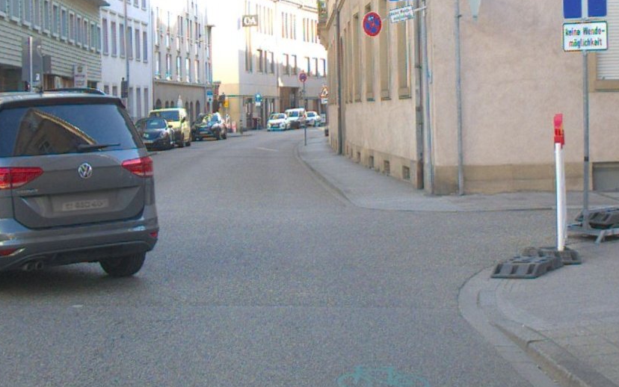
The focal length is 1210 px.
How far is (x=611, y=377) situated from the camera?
672 centimetres

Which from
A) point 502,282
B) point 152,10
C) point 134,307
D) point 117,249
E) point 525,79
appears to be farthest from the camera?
point 152,10

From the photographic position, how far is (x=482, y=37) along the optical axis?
20.4 metres

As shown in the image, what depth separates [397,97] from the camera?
2531 cm

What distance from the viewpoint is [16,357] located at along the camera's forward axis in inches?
287

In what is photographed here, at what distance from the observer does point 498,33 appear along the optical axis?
20435 millimetres

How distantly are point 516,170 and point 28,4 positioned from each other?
22.1 meters

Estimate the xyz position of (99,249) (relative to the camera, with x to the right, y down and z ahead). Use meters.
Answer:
(-1.68, 0.43, 9.69)

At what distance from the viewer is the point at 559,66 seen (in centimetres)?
2051

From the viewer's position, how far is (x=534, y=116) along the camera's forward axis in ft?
67.4

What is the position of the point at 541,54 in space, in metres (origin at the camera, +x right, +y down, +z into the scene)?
(3.93, -2.26, 20.51)

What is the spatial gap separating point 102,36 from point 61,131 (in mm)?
46464

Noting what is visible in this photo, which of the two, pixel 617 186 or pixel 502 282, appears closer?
pixel 502 282

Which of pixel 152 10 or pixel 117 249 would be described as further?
pixel 152 10

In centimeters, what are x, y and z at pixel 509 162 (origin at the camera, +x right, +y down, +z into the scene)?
(337, -51, 2055)

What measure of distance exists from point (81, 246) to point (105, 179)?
558 mm

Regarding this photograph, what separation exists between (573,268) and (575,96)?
985 cm

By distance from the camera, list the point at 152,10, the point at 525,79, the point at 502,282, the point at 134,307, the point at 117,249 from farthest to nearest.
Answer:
the point at 152,10 > the point at 525,79 > the point at 502,282 > the point at 117,249 > the point at 134,307

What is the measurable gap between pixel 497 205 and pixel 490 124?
2787 millimetres

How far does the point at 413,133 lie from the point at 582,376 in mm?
16672

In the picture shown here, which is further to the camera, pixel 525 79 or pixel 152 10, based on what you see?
pixel 152 10

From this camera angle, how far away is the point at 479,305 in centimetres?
951

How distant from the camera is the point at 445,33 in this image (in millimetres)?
20361
